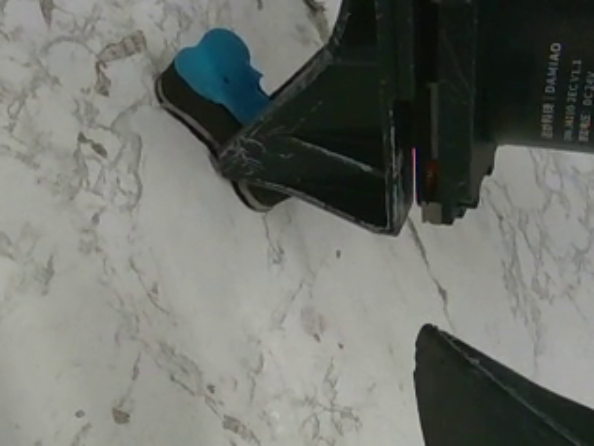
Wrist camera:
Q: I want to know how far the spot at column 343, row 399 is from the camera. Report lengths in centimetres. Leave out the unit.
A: 29.8
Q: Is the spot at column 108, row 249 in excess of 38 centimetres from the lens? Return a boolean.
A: false
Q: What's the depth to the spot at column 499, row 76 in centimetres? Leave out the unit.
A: 22.0
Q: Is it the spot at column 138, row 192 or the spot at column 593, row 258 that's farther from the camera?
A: spot at column 593, row 258
